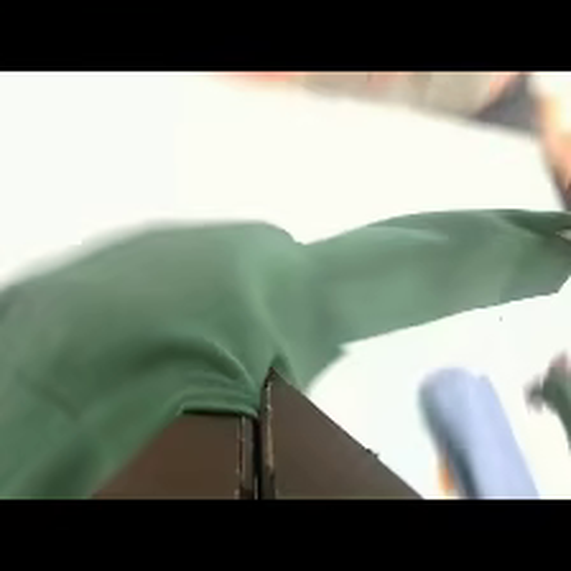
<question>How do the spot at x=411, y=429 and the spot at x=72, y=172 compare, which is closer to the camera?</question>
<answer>the spot at x=72, y=172</answer>
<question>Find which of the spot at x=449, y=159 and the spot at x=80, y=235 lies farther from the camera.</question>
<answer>the spot at x=449, y=159</answer>
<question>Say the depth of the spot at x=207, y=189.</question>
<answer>68.0 centimetres</answer>
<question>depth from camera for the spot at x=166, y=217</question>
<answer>63.1 centimetres</answer>
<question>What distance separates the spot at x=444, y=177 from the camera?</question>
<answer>108.1 centimetres</answer>
